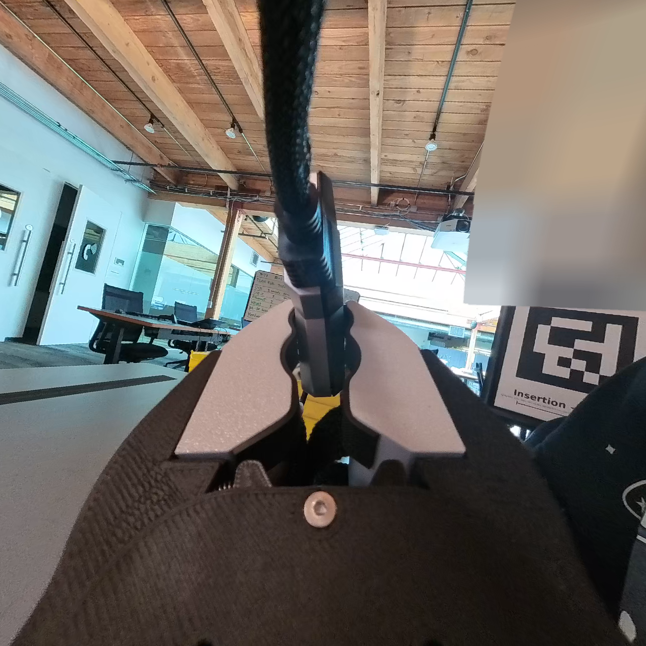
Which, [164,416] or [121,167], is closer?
[164,416]

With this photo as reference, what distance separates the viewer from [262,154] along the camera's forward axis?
4152mm

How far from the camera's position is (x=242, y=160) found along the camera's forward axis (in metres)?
4.405

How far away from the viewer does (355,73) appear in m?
2.618

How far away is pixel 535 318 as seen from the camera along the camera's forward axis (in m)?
0.538

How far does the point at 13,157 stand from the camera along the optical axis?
11.052ft

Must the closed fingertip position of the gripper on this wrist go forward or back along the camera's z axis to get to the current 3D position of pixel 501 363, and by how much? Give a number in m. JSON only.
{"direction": "forward", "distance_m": 0.398}

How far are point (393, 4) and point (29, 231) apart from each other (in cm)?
491.5

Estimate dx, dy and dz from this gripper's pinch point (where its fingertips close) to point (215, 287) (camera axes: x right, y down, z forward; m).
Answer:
(-1.917, -0.617, 4.691)

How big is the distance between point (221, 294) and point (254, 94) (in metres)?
3.017

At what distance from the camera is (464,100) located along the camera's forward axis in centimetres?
264.9

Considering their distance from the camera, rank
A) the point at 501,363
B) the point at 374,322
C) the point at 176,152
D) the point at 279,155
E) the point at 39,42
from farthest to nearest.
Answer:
the point at 176,152 → the point at 39,42 → the point at 501,363 → the point at 374,322 → the point at 279,155

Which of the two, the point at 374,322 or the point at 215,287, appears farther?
the point at 215,287

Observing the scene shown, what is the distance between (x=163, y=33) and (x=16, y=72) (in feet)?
6.858

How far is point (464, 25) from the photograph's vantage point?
2023 mm

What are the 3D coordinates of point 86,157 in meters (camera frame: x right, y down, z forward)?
(-3.589, -2.511, 4.116)

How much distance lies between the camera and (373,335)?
100mm

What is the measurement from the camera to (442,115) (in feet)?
9.380

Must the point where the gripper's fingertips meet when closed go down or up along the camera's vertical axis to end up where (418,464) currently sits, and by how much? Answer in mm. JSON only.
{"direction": "down", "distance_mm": 42}

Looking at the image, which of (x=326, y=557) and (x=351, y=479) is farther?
(x=351, y=479)

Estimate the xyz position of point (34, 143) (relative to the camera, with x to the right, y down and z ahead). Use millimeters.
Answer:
(-3750, -2340, 3527)

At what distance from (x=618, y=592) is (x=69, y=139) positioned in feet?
18.689

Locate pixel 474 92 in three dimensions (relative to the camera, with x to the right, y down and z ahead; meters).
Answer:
(1.421, -2.166, 2.541)

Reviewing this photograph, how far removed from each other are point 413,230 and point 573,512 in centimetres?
452.1

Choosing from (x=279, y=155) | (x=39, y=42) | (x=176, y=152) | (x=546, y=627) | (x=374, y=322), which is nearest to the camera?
(x=546, y=627)

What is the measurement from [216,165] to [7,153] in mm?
2408

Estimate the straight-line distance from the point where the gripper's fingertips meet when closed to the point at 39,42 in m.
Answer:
5.168
